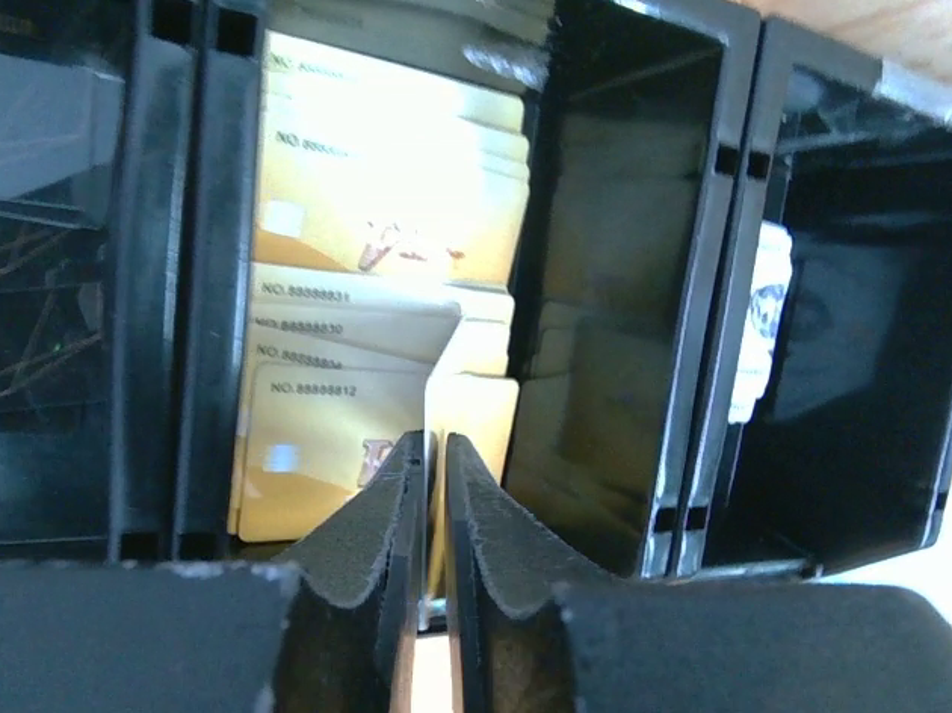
How far am I from the tan credit card at pixel (386, 218), measured at the fingertips? Use inches.

3.1

